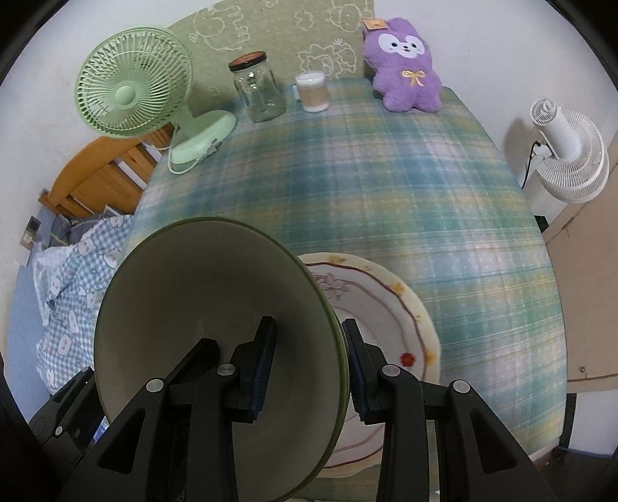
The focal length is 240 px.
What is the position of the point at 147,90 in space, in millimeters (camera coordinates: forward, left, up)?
(221, 238, 260)

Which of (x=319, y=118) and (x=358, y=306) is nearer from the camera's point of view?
(x=358, y=306)

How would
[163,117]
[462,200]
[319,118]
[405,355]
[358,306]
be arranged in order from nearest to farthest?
[405,355] → [358,306] → [462,200] → [163,117] → [319,118]

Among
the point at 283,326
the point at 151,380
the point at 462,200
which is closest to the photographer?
the point at 151,380

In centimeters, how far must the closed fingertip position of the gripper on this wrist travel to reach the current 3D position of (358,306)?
8.4

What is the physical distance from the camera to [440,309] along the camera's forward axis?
0.718 ft

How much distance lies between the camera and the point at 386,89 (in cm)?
33.0

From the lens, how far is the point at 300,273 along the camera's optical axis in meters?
0.079

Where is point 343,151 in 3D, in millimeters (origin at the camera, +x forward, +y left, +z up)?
(331, -54, 171)

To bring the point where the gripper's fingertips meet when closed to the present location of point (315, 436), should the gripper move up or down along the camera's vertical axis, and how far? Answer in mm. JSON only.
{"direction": "down", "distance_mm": 27}

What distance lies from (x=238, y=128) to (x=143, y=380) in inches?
18.66

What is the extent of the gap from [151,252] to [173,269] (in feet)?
0.052

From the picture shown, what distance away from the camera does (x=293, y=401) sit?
0.330ft

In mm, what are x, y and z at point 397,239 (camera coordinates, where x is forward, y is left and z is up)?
(259, -103, 28)

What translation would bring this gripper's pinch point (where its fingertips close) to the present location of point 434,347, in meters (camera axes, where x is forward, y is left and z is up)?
(0.039, -0.104, -0.032)

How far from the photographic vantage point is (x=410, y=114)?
1.139ft

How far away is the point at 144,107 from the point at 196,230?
34.3cm

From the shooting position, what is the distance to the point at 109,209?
2.403ft

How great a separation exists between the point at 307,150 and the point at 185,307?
31.3cm

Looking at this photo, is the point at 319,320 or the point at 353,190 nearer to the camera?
the point at 319,320

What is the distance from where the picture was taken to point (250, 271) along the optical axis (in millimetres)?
106

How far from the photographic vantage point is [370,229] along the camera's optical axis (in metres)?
0.271

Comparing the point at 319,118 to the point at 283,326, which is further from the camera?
the point at 319,118

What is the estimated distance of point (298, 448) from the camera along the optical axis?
0.075 metres

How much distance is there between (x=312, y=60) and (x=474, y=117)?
36.5 centimetres

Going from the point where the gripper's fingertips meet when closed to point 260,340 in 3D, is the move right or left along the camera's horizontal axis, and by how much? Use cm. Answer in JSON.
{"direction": "left", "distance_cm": 2.1}

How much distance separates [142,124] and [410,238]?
0.446 metres
